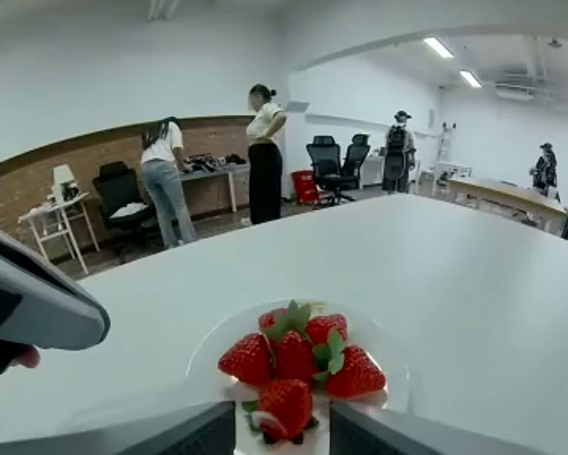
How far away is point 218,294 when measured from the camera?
26.1cm

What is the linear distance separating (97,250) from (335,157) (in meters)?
3.498

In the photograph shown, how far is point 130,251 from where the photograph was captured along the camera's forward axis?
246.4 cm

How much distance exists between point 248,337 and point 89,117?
3.408 m

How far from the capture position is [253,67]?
10.753 feet

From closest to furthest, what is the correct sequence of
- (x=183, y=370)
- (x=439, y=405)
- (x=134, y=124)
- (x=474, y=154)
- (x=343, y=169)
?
(x=439, y=405), (x=183, y=370), (x=134, y=124), (x=343, y=169), (x=474, y=154)

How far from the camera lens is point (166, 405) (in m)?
0.125

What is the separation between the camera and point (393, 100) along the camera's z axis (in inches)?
198.88

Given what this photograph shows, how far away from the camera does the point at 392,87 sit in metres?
4.902

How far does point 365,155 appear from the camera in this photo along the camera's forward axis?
11.444 ft

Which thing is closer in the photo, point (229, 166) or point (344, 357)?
point (344, 357)

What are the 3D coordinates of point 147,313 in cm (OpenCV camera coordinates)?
(-15.4, 9.0, 23.2)

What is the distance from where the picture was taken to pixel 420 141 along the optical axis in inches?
231.70

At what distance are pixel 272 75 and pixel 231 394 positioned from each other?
412.5 centimetres

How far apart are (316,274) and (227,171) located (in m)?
2.760

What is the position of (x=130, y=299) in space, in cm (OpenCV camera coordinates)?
(-19.6, 8.2, 26.1)

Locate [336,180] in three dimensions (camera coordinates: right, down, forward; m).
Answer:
(0.730, -0.662, 3.351)

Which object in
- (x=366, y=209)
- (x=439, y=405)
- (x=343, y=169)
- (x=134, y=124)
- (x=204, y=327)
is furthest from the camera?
(x=343, y=169)

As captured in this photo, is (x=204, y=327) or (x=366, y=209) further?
(x=366, y=209)

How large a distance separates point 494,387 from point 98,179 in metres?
3.280

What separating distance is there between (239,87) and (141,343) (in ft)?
12.302

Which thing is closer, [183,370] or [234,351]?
[234,351]

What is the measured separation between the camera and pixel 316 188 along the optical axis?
3965 mm
